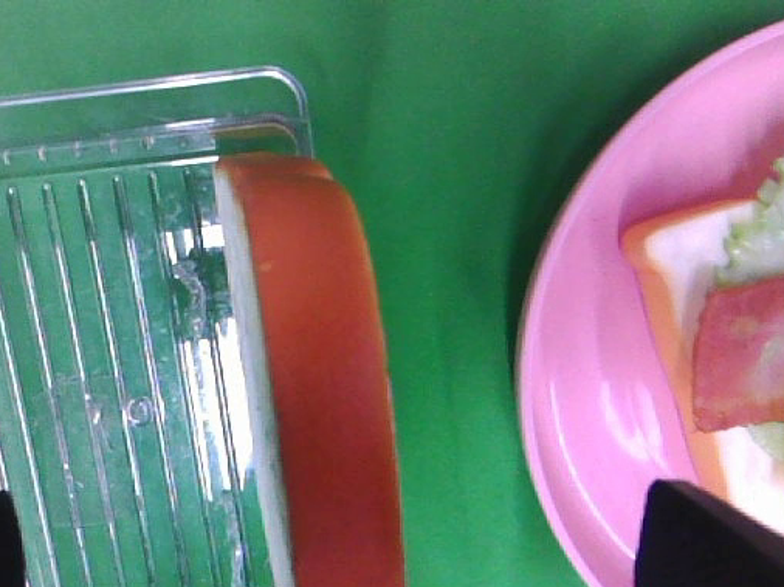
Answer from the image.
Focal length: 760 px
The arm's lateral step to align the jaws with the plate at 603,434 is 3.6 in to the right.
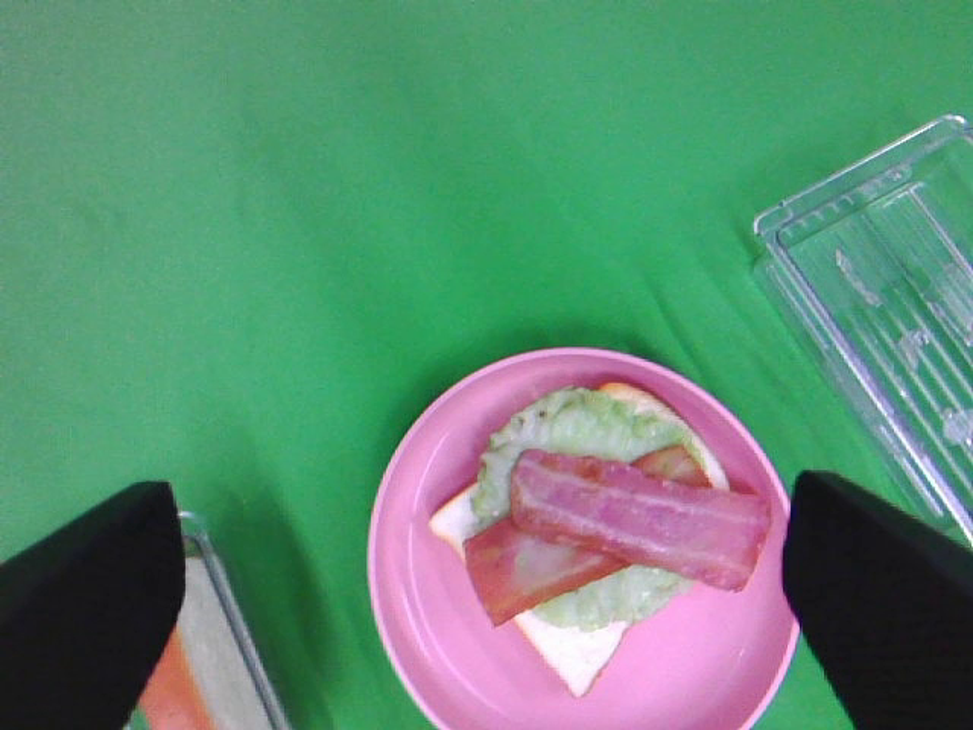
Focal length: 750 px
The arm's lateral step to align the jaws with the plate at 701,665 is 4.3 in to the right.
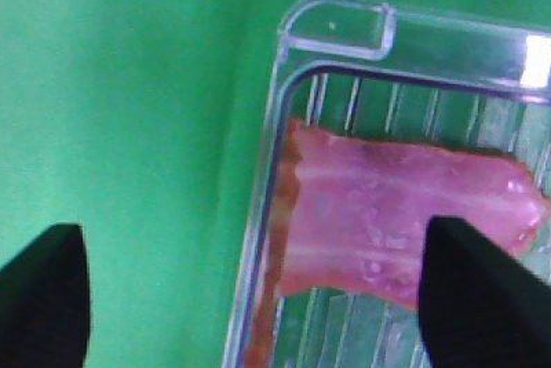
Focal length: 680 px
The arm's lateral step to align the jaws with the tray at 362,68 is 0.9 in to the right.
